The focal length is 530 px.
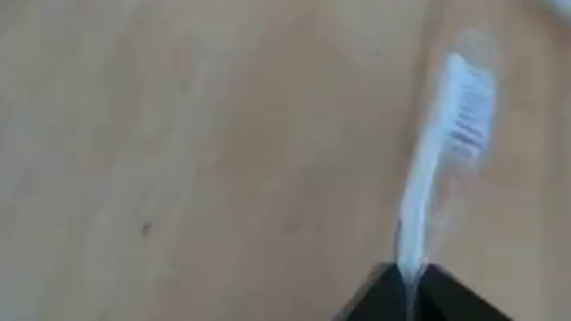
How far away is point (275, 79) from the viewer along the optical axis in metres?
0.15

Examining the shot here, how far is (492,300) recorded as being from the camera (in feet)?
0.42

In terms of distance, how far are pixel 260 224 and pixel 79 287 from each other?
40mm

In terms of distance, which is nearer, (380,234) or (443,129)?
(380,234)

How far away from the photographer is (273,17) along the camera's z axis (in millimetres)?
162

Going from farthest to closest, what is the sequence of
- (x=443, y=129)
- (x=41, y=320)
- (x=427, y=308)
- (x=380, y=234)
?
1. (x=443, y=129)
2. (x=380, y=234)
3. (x=41, y=320)
4. (x=427, y=308)

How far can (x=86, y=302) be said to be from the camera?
0.374 ft

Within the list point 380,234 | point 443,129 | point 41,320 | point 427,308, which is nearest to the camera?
point 427,308

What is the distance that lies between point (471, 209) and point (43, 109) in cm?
11.1

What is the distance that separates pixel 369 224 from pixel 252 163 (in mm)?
33

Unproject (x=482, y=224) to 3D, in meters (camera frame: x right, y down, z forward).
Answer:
(0.054, 0.018, 0.140)

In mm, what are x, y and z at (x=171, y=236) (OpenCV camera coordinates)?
(-25, 17, 124)

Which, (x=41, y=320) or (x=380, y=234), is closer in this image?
(x=41, y=320)

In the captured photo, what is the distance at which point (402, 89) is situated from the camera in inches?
6.21

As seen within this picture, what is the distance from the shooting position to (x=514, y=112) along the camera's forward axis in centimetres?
16.2

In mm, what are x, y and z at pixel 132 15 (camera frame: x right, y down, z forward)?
(-40, -39, 152)

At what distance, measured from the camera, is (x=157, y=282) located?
118mm

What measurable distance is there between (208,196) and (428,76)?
3.08 inches

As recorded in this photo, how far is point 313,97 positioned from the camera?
0.15 metres

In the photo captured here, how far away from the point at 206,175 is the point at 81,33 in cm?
5.0

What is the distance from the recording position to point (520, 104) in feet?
0.54

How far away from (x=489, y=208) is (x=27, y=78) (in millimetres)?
123

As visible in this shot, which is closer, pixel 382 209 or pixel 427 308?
pixel 427 308
